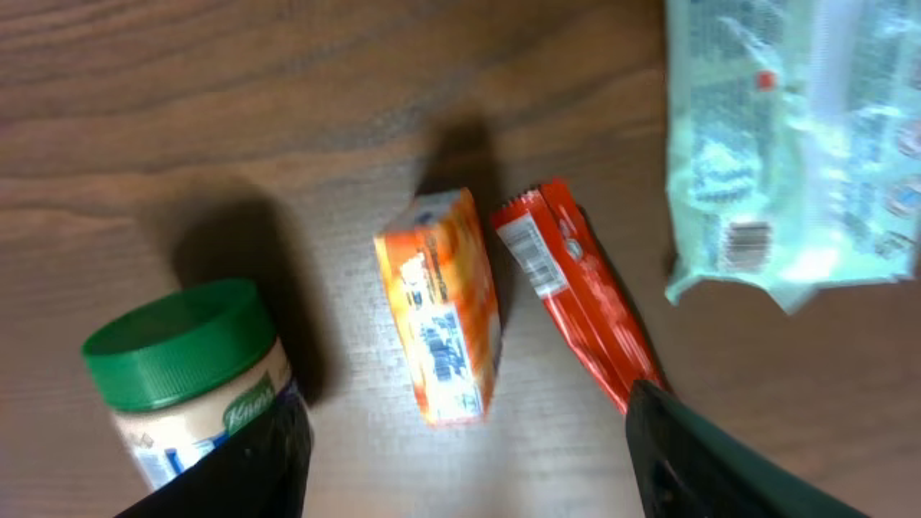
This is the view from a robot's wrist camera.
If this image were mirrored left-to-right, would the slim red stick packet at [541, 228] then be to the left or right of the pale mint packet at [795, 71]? right
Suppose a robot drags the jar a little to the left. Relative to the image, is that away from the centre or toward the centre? away from the centre
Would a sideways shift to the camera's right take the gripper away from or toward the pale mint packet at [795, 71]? toward
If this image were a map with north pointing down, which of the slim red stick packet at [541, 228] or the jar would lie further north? the jar
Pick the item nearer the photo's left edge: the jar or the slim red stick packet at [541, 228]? the jar
